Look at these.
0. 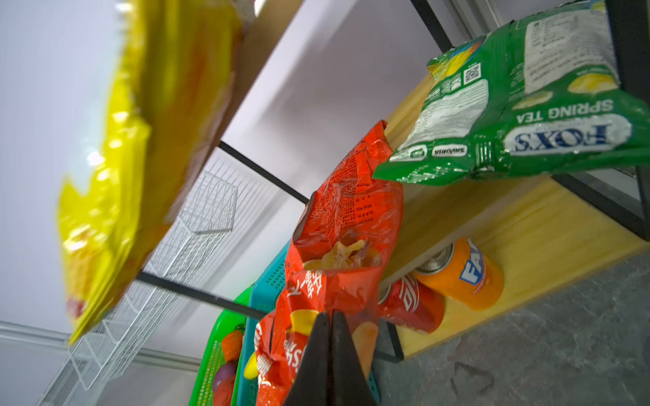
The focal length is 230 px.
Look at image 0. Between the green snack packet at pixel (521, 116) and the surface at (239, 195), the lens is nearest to the green snack packet at pixel (521, 116).
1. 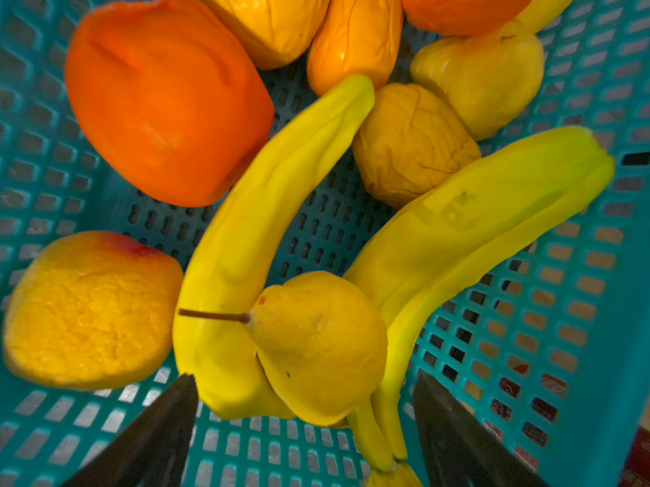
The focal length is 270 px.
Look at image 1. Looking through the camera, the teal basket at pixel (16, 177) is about 0.093 m away.
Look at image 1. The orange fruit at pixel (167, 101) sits 0.084 m from the camera.
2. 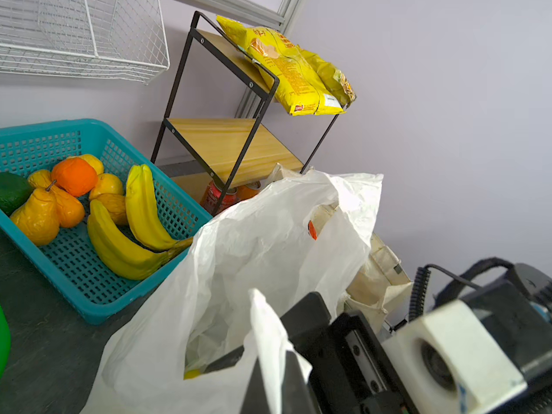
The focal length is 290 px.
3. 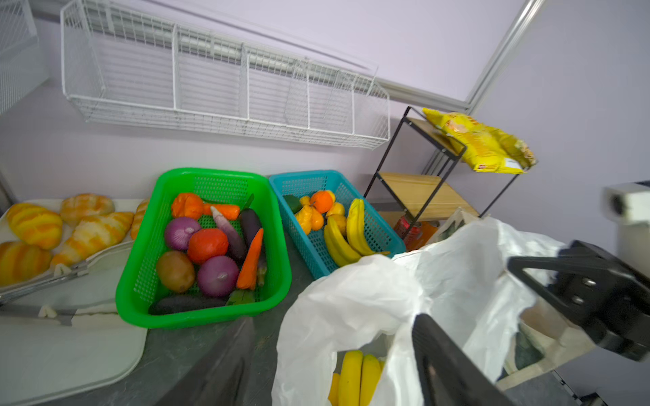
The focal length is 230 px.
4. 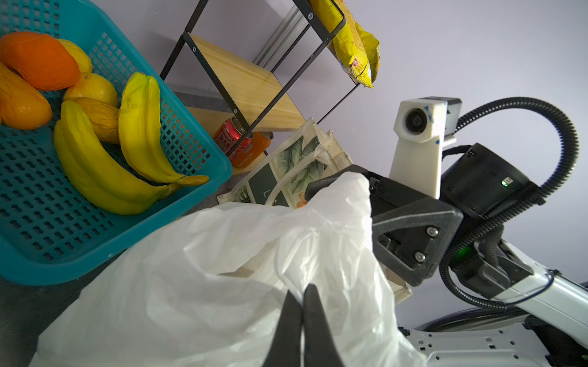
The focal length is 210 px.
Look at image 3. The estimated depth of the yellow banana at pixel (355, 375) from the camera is 0.365 m.
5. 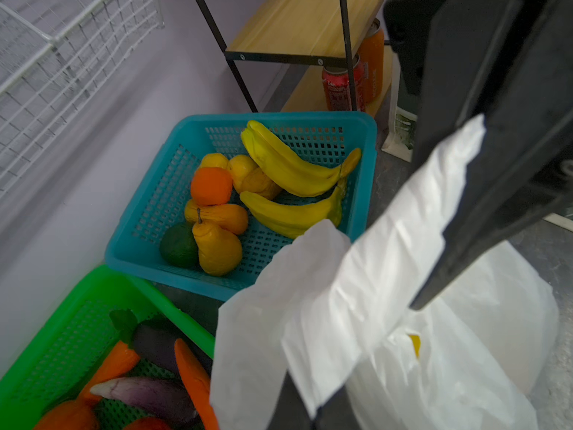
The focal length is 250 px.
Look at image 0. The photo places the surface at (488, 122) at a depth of 0.117 m.
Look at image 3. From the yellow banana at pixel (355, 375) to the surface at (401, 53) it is 0.694 m.
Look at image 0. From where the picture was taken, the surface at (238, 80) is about 0.097 m away.
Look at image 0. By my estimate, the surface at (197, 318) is 0.722 m from the camera.
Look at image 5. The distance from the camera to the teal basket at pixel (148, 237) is 0.417 m.
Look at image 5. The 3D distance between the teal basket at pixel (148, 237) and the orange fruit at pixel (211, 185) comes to 0.126 m.
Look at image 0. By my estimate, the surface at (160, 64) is 0.062 m from the camera.
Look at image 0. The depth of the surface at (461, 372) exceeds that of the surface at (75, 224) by 0.180 m.
